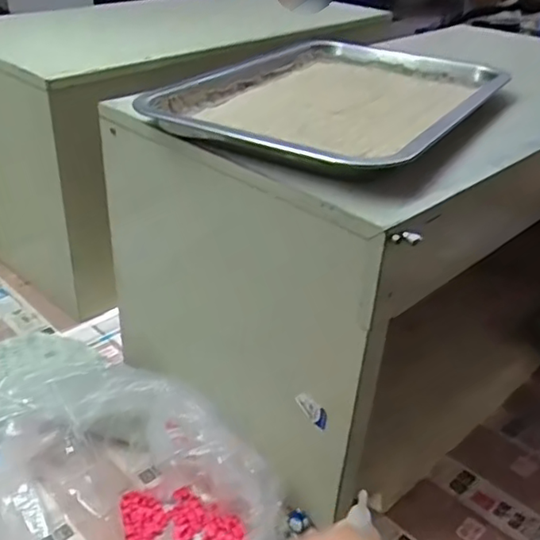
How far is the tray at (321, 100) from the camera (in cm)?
51.3
